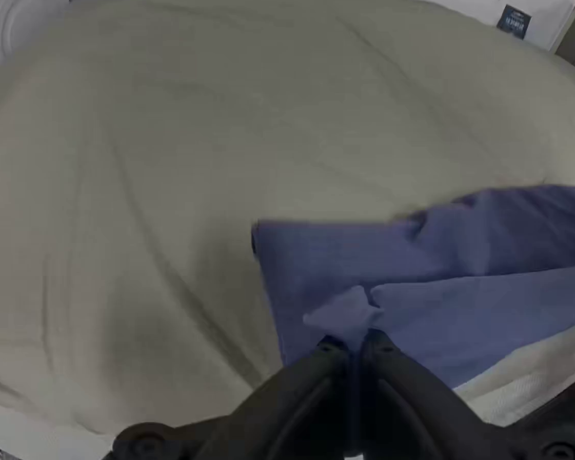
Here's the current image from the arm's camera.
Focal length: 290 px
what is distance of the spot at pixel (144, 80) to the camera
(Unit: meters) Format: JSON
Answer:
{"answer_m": 0.295}
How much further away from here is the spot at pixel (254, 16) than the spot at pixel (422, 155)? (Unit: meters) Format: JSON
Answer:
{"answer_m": 0.172}
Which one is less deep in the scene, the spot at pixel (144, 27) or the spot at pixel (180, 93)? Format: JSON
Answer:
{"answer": "spot at pixel (180, 93)"}
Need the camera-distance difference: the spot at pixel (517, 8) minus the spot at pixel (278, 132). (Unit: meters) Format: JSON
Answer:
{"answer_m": 0.480}
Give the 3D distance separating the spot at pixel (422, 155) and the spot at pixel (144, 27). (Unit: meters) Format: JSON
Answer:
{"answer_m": 0.491}
